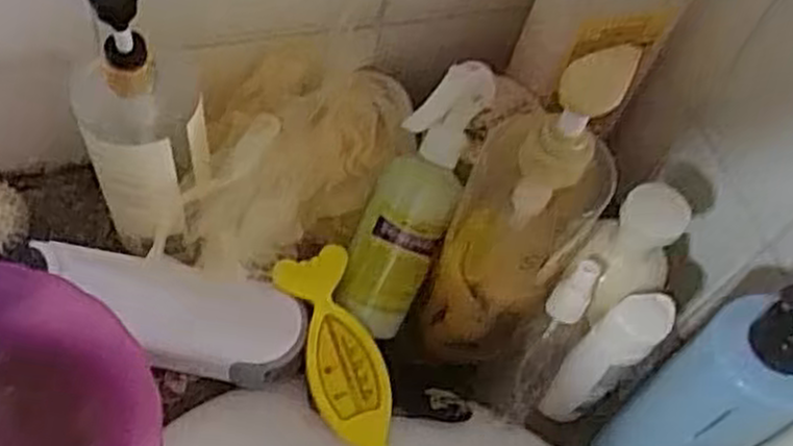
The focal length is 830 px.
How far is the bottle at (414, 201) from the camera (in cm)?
54.6
